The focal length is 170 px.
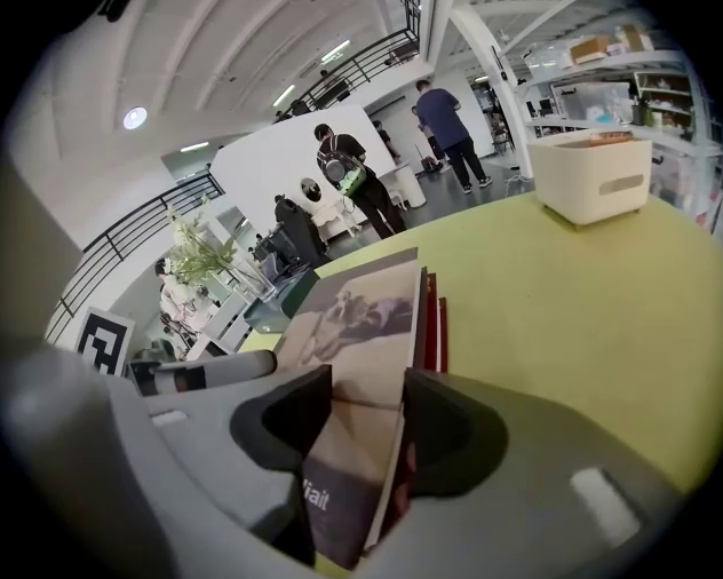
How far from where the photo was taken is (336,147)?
139.0cm

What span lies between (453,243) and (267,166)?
428.5 cm

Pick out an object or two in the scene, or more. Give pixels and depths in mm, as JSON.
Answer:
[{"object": "red book", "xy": [442, 323], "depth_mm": 214}, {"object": "brown book", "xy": [362, 310], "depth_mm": 135}]

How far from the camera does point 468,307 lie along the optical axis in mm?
207

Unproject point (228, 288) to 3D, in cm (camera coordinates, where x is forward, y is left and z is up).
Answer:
(703.9, 628.0, -1.7)

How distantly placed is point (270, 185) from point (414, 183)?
10.175ft

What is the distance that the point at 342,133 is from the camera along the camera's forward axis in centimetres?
237.3

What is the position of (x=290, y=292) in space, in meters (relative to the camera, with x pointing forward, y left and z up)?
(0.364, 0.157, -0.007)

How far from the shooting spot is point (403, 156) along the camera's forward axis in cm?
433.6

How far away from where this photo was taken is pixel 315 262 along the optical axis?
1.345 m

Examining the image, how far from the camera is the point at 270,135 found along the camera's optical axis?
248.9 centimetres

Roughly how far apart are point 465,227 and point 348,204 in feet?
11.353

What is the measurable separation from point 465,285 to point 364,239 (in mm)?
2834

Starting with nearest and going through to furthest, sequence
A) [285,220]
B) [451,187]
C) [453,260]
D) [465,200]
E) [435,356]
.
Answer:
[435,356] < [453,260] < [285,220] < [465,200] < [451,187]

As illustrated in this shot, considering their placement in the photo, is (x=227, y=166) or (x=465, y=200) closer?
(x=465, y=200)

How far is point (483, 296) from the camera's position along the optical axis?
203 mm

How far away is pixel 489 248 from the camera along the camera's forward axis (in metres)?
0.252
